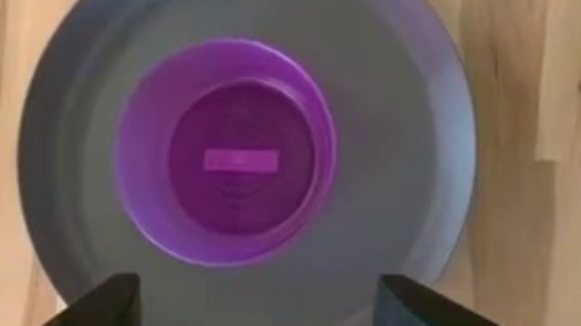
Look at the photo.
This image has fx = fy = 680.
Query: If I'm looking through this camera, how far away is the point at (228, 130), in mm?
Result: Maybe 395 mm.
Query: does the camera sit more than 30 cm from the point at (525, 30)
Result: Yes
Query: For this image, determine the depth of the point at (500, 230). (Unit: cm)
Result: I'd say 37.6 cm.
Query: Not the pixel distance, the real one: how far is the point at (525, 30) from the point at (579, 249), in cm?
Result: Close to 12.0 cm.
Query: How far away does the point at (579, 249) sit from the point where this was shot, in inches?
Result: About 14.5 in.
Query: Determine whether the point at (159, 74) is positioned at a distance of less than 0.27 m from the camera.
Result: No
